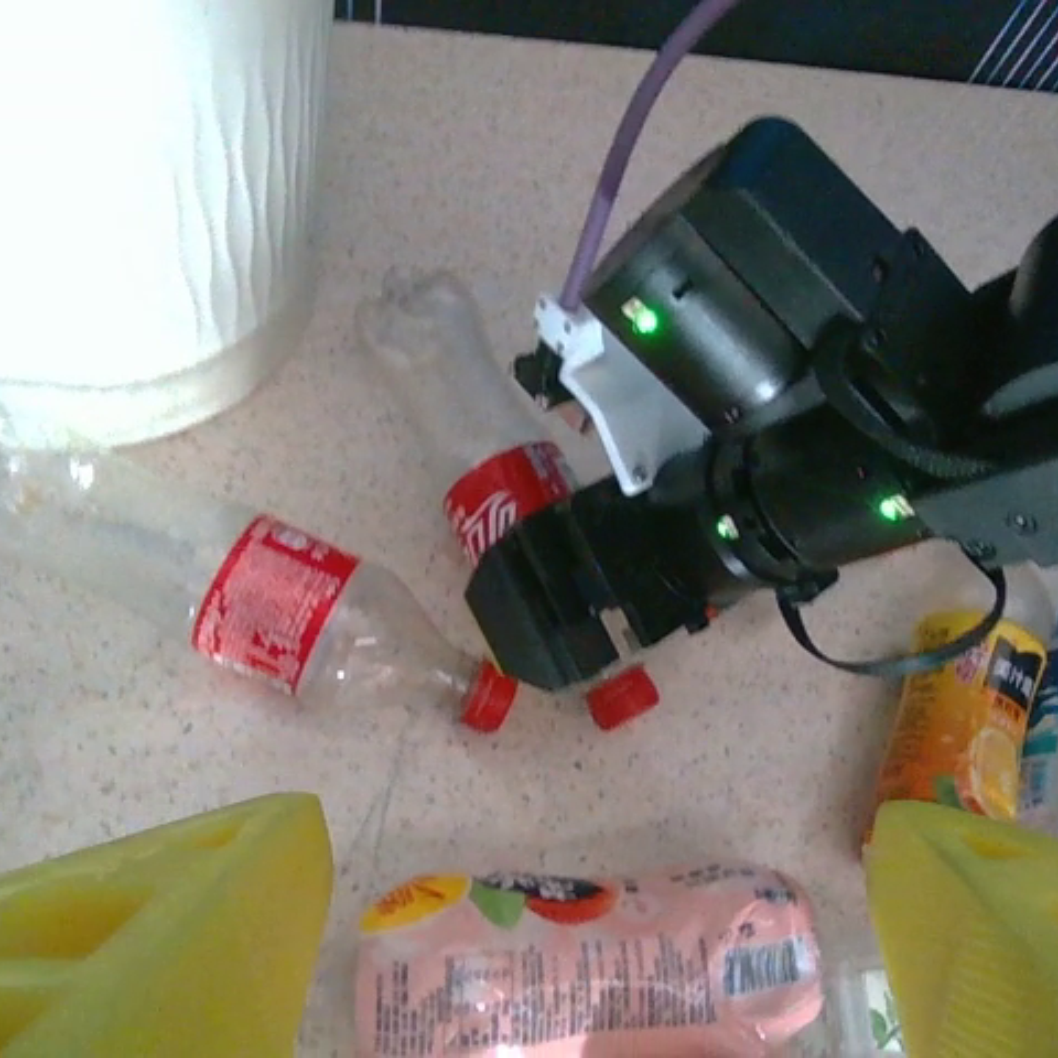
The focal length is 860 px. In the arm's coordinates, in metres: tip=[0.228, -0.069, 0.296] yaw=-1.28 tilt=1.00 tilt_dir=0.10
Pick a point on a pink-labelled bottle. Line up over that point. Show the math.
Pink-labelled bottle: pixel (585, 959)
Going straight down, the gripper lands at: (416, 942)
Gap right in the image ≈ 0.058 m
Gap up in the image ≈ -0.004 m
Image right, in the arm's axes = (cos(yaw), sin(yaw)) = (cos(-1.28), sin(-1.28)) = (0.287, -0.958)
Image up, in the arm's axes = (-sin(yaw), cos(yaw)) = (0.958, 0.287)
Move = gap right × image right + gap up × image up = 0.058 × (0.287, -0.958) + (-0.004) × (0.958, 0.287) = (0.013, -0.057) m
Target = tip + move = (0.228, -0.069) + (0.013, -0.057) = (0.241, -0.126) m
Length of the move = √(0.013² + (-0.057)²) = 0.058 m
Already lined up (within 0.02 m)? 0.058 ≥ 0.02, so no
